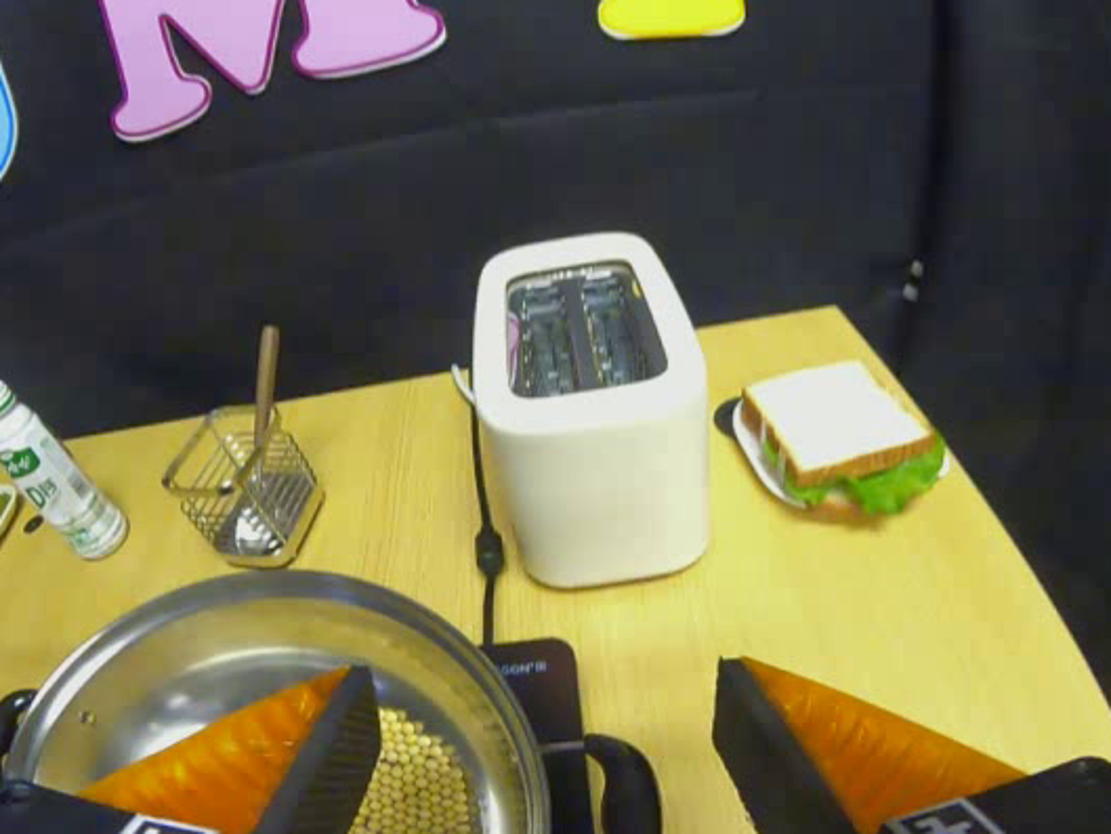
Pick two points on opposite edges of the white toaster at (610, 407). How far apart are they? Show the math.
Real span ≈ 11.6 cm
Edge pixels: (482, 426), (706, 394)
Apparent span = √((706 − 482)² + (426 − 394)²) = 226 px
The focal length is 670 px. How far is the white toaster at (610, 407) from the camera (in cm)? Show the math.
Depth = focal length × real span ÷ apparent span = 670 × 11.6 ÷ 226 = 34.4 cm
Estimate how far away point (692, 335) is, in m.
0.38
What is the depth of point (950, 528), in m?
0.39
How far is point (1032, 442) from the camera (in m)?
0.72
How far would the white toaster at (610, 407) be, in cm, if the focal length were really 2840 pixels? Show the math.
Depth = focal length × real span ÷ apparent span = 2840 × 11.6 ÷ 226 = 145.8 cm
